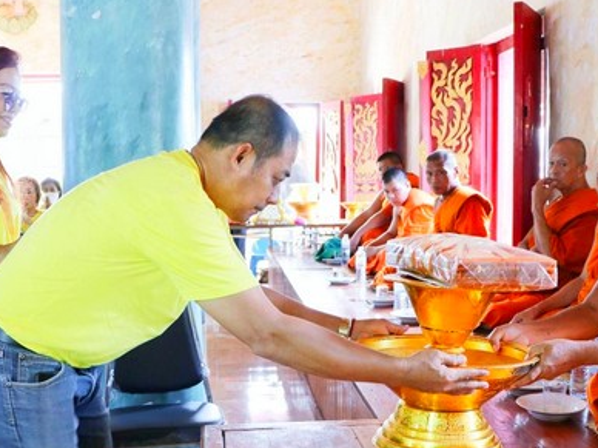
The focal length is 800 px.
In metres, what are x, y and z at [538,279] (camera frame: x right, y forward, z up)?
(0.46, 1.53, -0.11)

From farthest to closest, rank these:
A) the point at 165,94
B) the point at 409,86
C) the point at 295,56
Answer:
1. the point at 295,56
2. the point at 409,86
3. the point at 165,94

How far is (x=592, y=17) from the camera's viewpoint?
4369mm

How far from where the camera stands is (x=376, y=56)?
33.0 ft

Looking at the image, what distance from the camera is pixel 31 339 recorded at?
161cm

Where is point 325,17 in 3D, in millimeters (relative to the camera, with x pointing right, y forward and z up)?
(362, 10864, 2772)

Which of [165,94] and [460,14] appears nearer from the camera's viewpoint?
[165,94]

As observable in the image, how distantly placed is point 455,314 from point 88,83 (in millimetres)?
2116

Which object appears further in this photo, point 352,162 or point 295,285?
point 352,162

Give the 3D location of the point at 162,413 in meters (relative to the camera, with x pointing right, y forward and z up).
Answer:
(-0.49, 2.87, -0.68)

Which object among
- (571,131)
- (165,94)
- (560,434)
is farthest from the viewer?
(571,131)

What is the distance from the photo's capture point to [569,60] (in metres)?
4.72

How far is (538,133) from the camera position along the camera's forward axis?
16.8 feet

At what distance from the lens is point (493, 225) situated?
6.29 meters

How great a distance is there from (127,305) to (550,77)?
159 inches

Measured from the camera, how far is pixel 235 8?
10663 mm

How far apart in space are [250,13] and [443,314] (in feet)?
31.5

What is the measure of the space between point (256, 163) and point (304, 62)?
373 inches

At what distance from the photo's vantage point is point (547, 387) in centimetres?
257

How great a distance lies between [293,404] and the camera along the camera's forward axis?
4688mm

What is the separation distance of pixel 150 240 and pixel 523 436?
117 cm

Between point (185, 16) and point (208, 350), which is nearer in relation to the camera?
point (185, 16)

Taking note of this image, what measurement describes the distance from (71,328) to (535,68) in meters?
4.14
